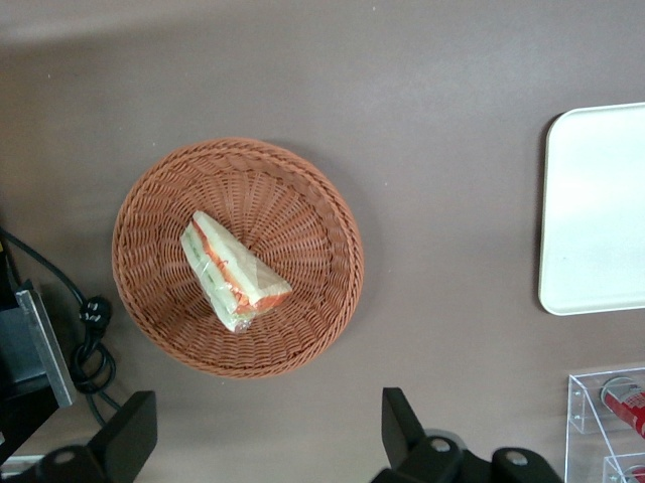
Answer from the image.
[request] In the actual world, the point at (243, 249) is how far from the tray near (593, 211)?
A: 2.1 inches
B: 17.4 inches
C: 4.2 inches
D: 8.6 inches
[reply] B
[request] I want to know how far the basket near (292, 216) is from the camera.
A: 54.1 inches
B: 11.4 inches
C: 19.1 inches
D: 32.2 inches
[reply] C
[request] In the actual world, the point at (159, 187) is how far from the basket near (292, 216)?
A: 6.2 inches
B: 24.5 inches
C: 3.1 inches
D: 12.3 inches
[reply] A
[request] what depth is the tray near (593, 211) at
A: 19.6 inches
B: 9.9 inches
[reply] A
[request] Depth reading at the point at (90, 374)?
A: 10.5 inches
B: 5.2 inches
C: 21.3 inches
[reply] C
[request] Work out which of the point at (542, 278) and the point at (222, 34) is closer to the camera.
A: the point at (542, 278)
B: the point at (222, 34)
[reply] B
